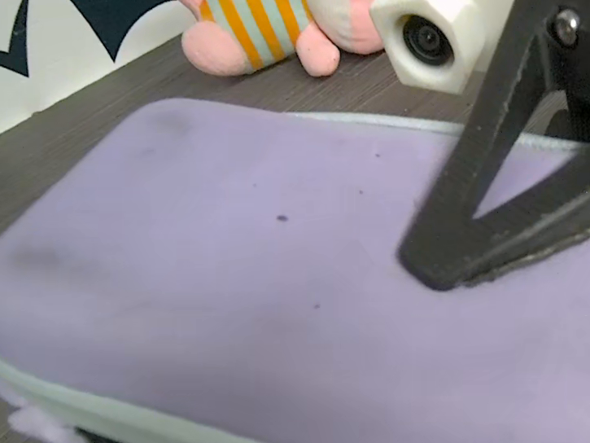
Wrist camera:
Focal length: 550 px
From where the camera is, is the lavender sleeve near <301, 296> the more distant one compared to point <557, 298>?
yes
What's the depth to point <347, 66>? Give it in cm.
roughly 49.2 cm
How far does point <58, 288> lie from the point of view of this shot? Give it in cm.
roughly 14.5 cm
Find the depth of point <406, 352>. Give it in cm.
roughly 9.8 cm
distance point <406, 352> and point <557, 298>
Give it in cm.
roughly 2.9 cm
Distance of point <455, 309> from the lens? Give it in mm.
roughly 100 mm
